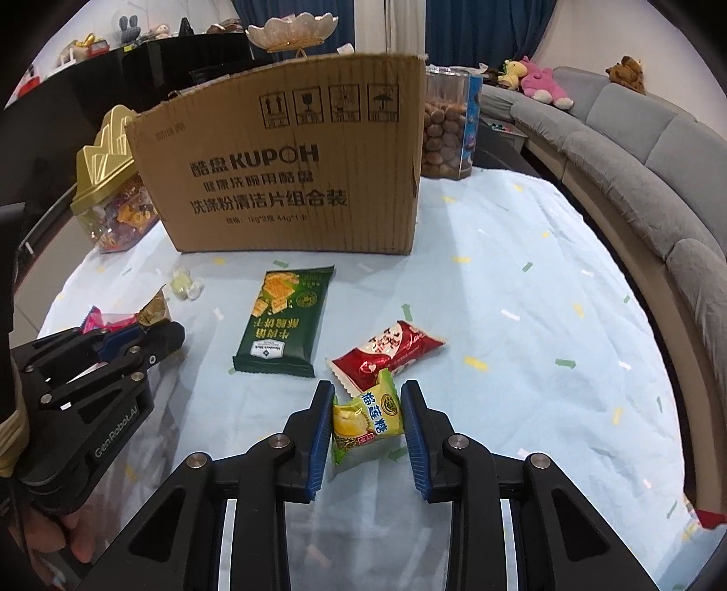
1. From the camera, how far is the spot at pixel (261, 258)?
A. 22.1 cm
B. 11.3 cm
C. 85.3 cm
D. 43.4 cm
A.
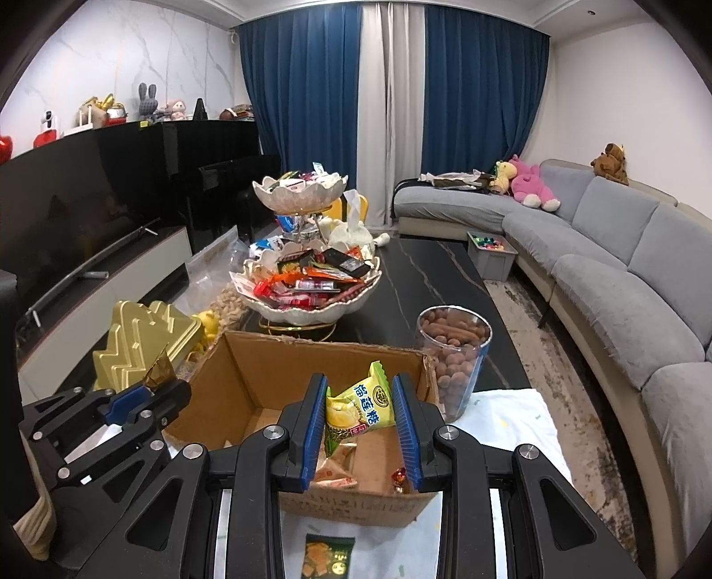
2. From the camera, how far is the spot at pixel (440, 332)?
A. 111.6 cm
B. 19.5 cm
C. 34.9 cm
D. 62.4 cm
C.
